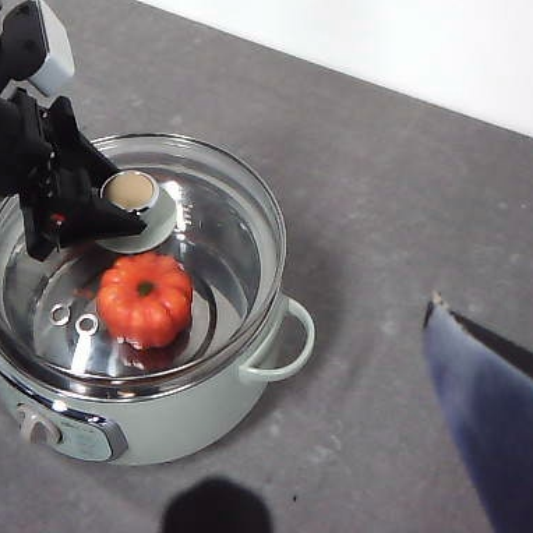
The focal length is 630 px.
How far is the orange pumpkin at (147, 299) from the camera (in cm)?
52.4
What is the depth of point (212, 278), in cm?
60.1
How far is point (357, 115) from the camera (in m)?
0.81
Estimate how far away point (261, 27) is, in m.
0.90
